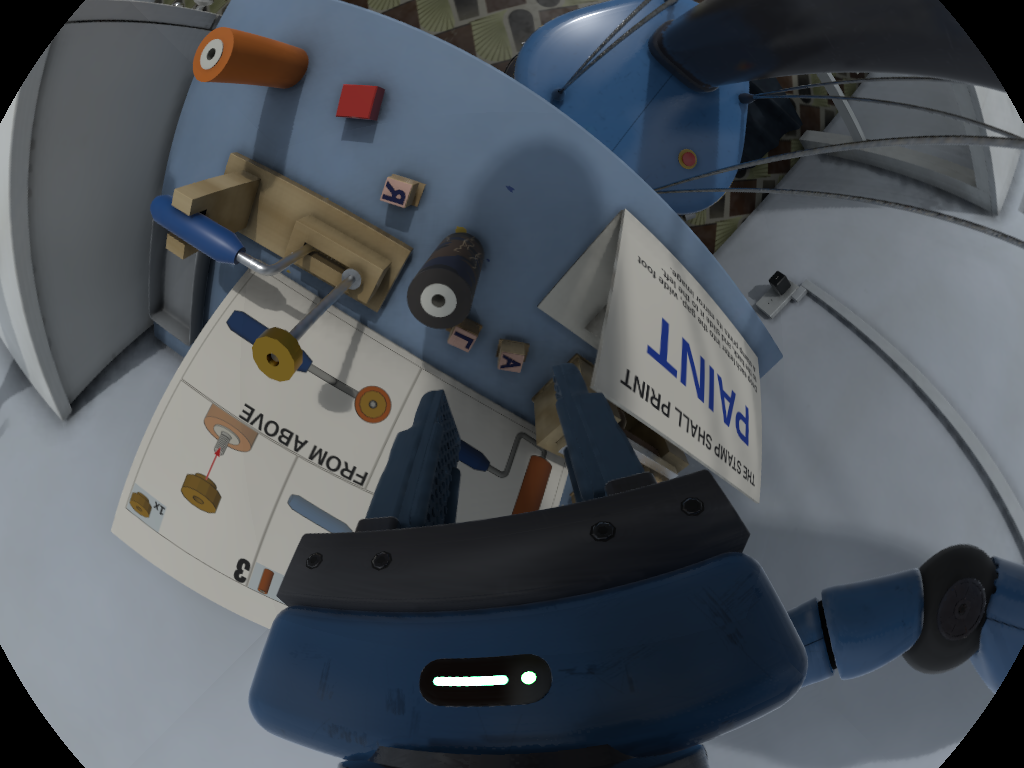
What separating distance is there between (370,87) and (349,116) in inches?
1.09

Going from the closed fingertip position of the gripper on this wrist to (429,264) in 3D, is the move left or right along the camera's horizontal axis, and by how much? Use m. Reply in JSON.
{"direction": "left", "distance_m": 0.047}

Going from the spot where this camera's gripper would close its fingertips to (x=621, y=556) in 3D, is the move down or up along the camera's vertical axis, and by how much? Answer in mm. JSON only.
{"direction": "down", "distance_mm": 20}

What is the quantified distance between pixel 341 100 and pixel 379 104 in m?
0.031

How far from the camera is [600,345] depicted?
18.5 cm

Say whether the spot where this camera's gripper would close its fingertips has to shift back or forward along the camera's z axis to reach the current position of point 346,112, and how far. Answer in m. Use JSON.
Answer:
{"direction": "forward", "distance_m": 0.030}

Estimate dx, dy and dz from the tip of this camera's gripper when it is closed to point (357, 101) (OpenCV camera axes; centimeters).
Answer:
(-11.1, -21.9, 2.5)

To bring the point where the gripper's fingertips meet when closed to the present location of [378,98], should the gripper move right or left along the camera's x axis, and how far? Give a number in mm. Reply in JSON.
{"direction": "left", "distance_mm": 97}

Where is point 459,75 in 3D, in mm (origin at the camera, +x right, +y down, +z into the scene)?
(-40, -233, 186)

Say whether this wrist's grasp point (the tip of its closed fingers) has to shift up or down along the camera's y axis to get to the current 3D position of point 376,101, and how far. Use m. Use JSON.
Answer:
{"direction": "up", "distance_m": 0.221}

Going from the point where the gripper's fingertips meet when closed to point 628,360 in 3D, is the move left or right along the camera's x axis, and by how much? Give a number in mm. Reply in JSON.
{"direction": "right", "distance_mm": 71}

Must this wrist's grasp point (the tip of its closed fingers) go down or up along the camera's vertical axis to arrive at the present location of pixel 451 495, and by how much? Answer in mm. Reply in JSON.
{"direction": "down", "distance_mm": 31}

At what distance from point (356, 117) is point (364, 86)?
26 mm

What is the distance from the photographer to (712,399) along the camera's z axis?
0.786ft

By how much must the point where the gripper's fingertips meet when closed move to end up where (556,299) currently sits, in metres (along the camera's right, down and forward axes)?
(0.043, -0.085, 0.149)

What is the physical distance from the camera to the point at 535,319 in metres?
0.318

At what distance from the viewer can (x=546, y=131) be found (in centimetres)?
21.5

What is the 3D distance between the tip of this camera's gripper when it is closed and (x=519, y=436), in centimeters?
23.3

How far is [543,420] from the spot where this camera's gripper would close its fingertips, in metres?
0.185

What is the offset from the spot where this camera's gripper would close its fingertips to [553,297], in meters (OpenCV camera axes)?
(0.041, -0.086, 0.148)
